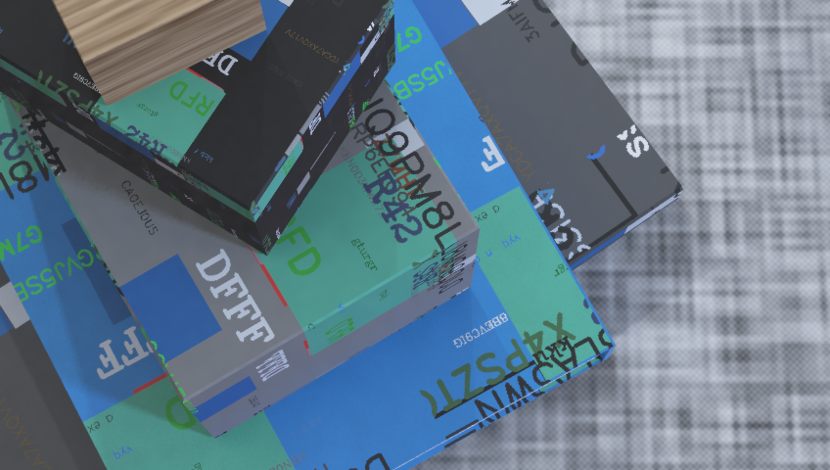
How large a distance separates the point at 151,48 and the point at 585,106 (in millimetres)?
217

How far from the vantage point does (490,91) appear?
591mm

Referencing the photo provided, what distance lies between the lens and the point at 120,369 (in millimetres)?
543

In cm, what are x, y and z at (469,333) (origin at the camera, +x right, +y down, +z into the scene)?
(1.7, 3.1, 54.6)

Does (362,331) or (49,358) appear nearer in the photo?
(362,331)

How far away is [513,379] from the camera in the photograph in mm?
543

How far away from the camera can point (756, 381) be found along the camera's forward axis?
58.2cm

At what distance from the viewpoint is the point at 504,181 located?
0.558 m

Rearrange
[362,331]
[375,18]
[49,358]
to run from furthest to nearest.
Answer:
[49,358] > [362,331] > [375,18]

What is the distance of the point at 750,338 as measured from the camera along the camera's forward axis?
1.921 feet

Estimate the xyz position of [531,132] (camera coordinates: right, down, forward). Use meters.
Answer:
(0.039, -0.034, 0.588)

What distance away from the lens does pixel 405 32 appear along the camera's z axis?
22.42 inches

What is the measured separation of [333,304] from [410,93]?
0.118m

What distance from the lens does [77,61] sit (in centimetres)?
43.2

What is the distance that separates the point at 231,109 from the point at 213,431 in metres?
0.132

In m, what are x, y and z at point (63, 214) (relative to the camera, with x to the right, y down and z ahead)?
(-0.112, -0.006, 0.555)

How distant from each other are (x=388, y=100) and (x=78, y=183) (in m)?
0.088

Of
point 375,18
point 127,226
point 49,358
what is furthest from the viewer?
point 49,358

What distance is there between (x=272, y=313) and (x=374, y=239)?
0.034 meters

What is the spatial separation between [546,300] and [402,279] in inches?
3.31

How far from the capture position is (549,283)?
21.65 inches

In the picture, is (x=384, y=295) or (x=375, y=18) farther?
(x=384, y=295)
